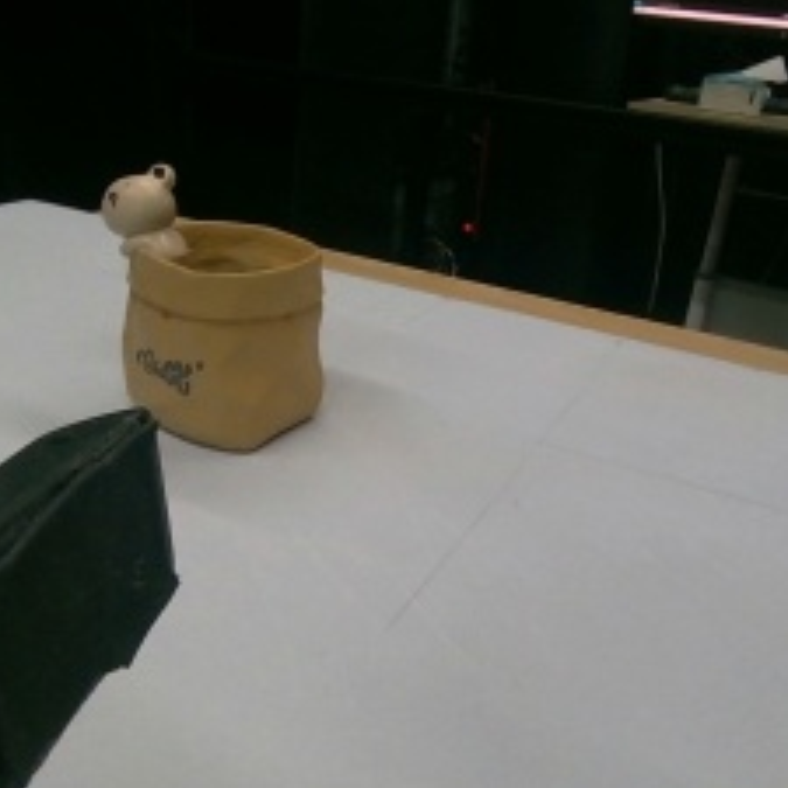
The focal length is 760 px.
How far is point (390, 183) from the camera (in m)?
1.651
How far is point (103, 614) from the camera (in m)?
0.073
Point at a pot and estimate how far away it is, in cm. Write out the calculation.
Location: (222, 337)
Edge pixels: (124, 334), (316, 334)
Size in the image = 316 - 124 = 192 px
Actual size: about 7.8 cm
Distance from the camera = focal length * actual size / size in the image = 760 * 7.8 / 192 = 30.9 cm
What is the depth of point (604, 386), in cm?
40.7
